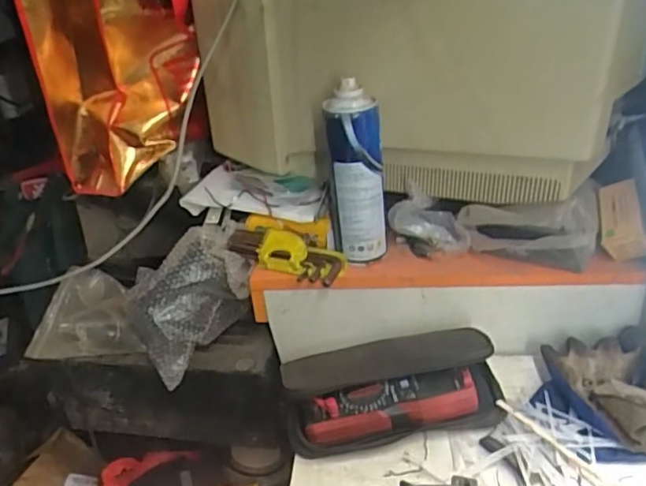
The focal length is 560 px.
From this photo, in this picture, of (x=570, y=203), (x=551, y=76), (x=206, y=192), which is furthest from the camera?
(x=206, y=192)

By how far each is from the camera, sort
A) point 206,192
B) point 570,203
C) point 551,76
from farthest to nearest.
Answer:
point 206,192
point 551,76
point 570,203

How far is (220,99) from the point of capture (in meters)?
0.771

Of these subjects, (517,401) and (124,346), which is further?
(124,346)

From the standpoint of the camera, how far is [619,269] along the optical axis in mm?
653

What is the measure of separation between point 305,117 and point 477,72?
0.758ft

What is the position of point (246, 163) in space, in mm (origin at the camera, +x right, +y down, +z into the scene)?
(-112, -117, 830)

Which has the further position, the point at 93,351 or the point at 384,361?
the point at 93,351

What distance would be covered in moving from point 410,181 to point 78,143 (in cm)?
50.6

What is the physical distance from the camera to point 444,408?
0.583 m

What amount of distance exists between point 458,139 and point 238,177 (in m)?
0.313

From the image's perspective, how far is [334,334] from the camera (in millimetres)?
716

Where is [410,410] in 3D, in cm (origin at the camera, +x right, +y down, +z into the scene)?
(9.1, 17.4, 58.5)

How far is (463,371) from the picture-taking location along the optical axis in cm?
59.1

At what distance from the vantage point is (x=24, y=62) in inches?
92.18

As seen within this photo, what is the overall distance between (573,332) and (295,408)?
34.6cm

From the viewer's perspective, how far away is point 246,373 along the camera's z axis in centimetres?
73.9

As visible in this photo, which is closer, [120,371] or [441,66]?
[441,66]

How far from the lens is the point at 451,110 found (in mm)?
741

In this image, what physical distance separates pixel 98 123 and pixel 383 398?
56.1 cm

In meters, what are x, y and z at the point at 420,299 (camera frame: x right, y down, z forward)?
(0.118, 0.068, 0.683)

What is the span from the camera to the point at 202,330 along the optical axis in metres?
0.745

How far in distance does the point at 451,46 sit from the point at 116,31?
42.0 cm
